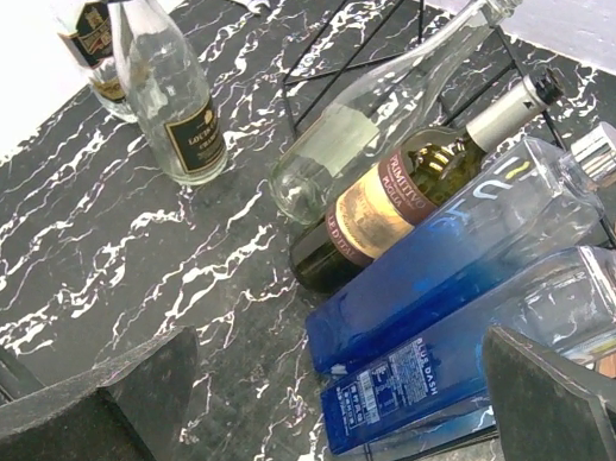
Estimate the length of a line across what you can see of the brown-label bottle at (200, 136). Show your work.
True size ≈ 5.2 cm
Edges: (175, 148), (219, 127)
Size in the image = √((219 − 175)² + (148 − 127)²) = 49 px
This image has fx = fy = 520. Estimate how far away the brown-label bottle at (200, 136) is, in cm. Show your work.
Distance = focal length × true size ÷ size in the image = 520 × 5.2 ÷ 49 = 55.2 cm
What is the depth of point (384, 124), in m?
0.48
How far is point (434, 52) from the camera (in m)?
0.45
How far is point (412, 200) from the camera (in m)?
0.42
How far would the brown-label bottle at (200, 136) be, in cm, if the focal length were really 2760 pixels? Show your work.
Distance = focal length × true size ÷ size in the image = 2760 × 5.2 ÷ 49 = 292.9 cm
